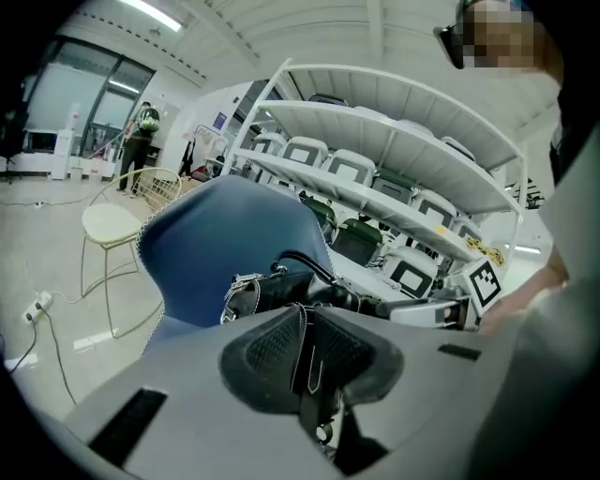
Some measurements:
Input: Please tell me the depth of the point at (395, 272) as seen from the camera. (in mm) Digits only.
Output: 711
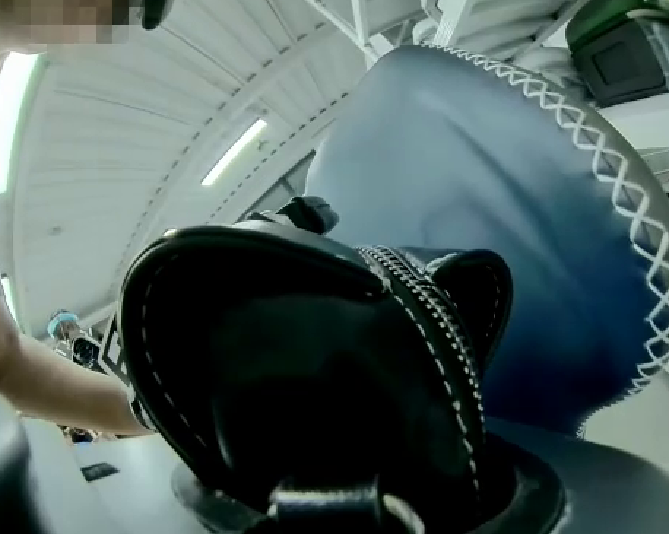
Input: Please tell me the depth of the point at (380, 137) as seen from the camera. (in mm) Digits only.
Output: 173
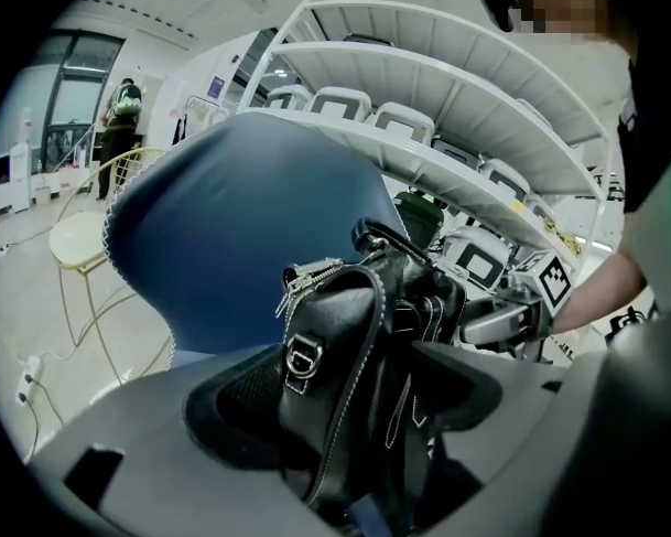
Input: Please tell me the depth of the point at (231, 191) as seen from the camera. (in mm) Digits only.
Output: 175
